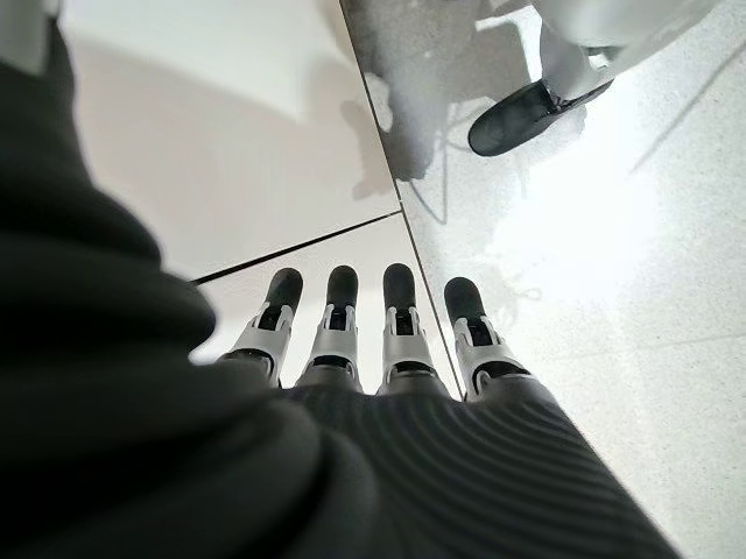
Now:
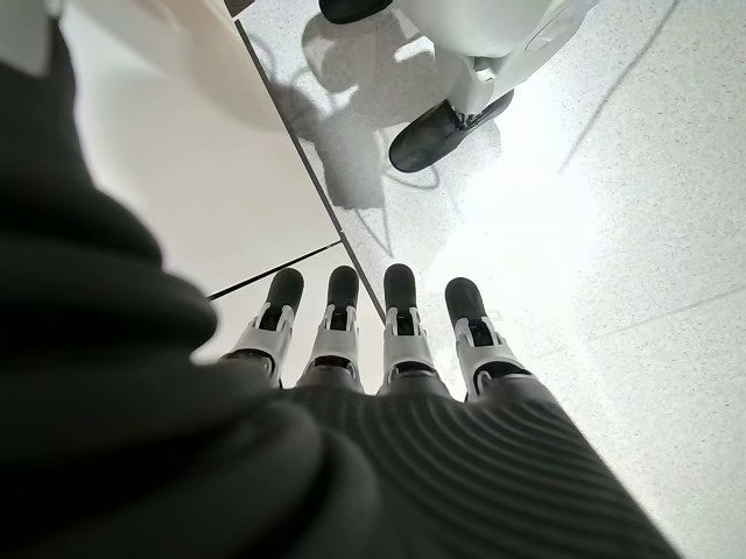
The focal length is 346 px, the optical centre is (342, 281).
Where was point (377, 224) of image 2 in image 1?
[437, 198]
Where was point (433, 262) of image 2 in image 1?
[488, 245]
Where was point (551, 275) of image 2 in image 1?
[613, 277]
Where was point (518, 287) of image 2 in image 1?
[574, 283]
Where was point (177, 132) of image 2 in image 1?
[272, 89]
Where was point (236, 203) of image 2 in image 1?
[314, 164]
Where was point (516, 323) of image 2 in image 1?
[565, 319]
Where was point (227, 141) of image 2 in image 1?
[312, 101]
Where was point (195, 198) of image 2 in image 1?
[282, 157]
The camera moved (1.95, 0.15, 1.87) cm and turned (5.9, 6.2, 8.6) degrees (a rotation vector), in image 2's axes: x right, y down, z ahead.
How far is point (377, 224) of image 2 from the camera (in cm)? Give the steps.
Match in image 1: (437, 198)
Lens distortion: small
Corrected for the turn = (437, 198) rotated by (-5.9, -6.2, -8.6) degrees = (386, 226)
Disparity in x = 386 − 377 = 9 px, too small to triangulate
Depth by eye ≈ 58.9 cm
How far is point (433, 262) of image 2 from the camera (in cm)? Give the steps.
Match in image 1: (488, 245)
Lens distortion: small
Corrected for the turn = (488, 245) rotated by (-5.9, -6.2, -8.6) degrees = (441, 264)
Disparity in x = 441 − 433 = 8 px, too small to triangulate
Depth by eye ≈ 57.1 cm
